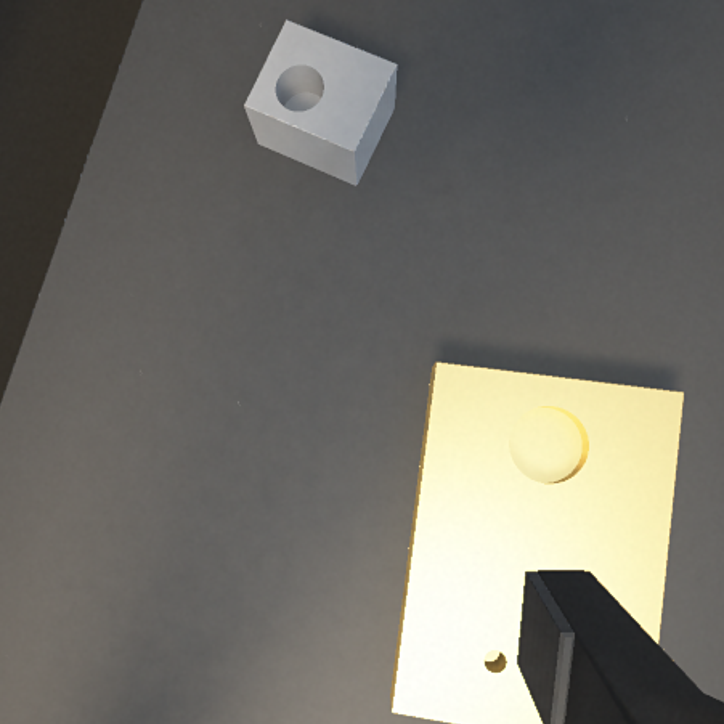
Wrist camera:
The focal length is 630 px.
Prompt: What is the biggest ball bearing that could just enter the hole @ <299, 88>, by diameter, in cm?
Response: 2.6

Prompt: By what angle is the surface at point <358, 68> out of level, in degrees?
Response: 0

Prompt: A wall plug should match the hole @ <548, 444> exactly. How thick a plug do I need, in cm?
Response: 4.1

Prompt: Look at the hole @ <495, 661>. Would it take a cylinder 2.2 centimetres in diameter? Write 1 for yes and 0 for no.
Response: 0

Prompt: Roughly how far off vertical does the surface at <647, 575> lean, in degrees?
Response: 90

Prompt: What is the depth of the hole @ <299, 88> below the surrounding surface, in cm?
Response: 2.6

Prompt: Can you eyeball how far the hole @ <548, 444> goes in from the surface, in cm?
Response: 1.1

